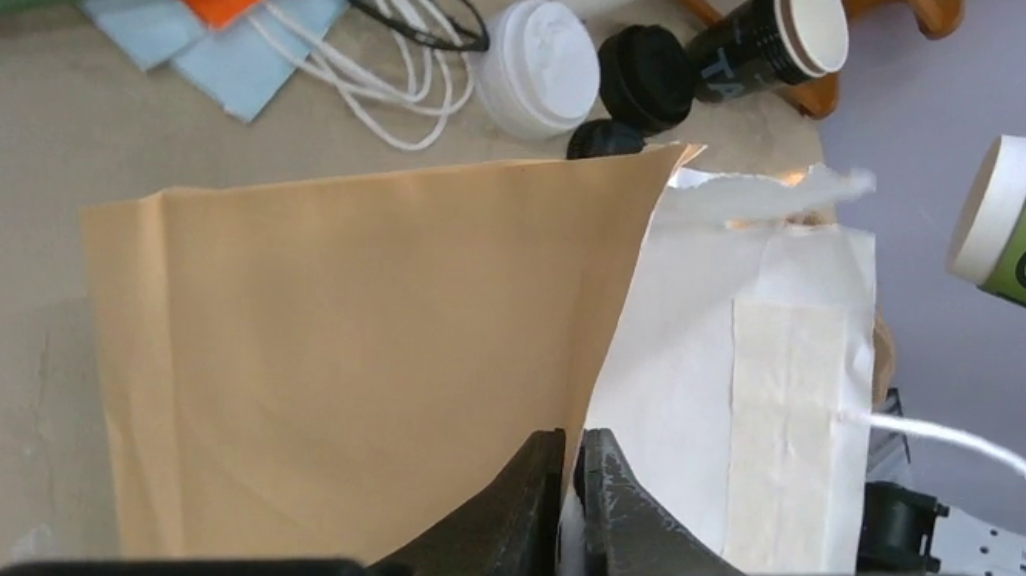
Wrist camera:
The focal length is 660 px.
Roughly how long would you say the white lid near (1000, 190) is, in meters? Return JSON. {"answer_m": 0.057}
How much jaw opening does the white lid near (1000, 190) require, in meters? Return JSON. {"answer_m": 0.021}
